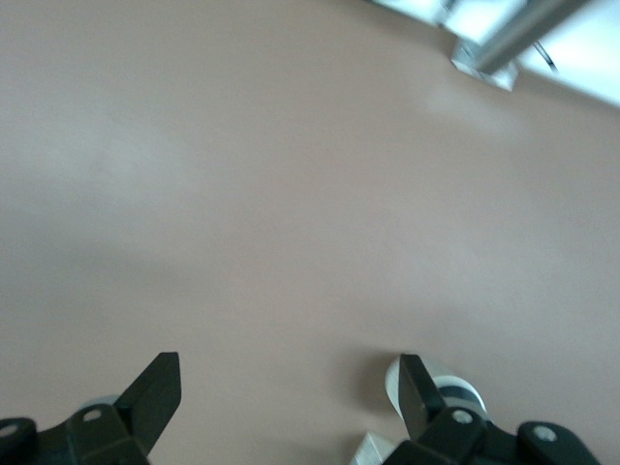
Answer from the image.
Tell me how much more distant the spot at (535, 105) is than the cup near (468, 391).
0.090 m
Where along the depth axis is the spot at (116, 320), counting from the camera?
0.443 m
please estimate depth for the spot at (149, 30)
0.445 m
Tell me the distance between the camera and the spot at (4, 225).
0.432 m
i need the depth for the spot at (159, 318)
0.447 m
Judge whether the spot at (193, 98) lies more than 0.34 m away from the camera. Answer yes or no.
yes
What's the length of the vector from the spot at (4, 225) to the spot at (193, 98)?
0.264 m
